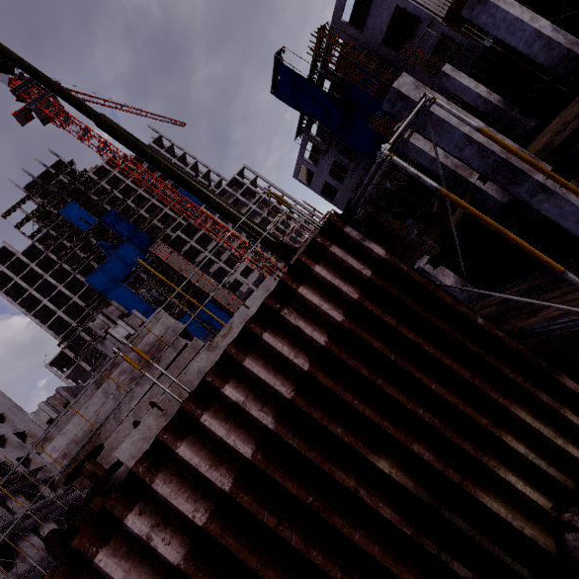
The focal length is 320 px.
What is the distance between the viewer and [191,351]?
7913 mm

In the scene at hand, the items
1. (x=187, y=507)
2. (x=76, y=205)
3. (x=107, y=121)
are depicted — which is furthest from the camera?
(x=76, y=205)

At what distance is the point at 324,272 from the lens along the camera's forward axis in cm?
552

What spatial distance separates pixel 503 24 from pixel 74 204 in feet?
271

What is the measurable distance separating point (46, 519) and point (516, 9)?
47703 mm

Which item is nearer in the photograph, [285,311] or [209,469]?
[209,469]

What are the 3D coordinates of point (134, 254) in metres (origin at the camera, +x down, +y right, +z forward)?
(-7.63, -34.06, 68.74)

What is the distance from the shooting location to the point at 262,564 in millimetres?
4017

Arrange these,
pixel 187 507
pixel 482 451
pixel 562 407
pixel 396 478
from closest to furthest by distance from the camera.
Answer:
pixel 187 507 → pixel 396 478 → pixel 482 451 → pixel 562 407

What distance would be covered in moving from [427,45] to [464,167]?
57.4ft

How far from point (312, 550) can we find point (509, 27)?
1386 centimetres

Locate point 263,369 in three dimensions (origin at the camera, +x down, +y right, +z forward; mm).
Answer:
(1236, -412, 4847)

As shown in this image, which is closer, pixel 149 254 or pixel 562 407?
pixel 562 407

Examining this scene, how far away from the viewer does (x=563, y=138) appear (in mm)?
8129

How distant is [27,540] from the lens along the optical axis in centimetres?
2583

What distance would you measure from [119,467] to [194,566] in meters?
3.22

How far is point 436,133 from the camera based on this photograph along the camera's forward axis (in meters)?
8.03

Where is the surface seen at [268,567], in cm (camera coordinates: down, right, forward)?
(365, -28, 403)

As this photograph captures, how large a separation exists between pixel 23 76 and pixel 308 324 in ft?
297

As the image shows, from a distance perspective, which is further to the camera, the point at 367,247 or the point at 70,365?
the point at 70,365

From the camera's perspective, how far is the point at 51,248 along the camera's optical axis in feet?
224

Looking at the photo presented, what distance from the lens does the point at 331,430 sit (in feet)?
15.4

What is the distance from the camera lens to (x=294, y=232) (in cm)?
7573
